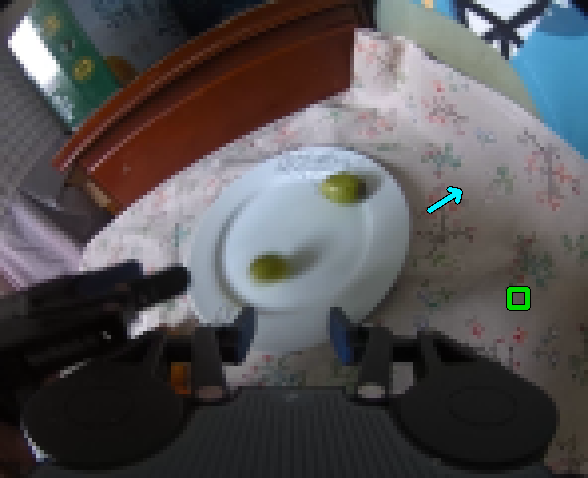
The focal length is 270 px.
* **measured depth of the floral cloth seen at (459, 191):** 19.6cm
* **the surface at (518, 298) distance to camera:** 13.6cm
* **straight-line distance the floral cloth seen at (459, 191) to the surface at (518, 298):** 10.2cm
